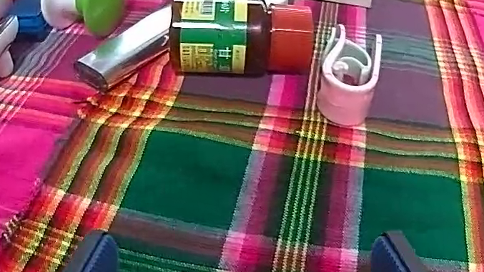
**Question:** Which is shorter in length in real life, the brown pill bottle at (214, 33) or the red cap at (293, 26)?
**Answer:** The red cap.

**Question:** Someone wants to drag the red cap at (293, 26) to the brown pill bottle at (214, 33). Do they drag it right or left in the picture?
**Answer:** Left.

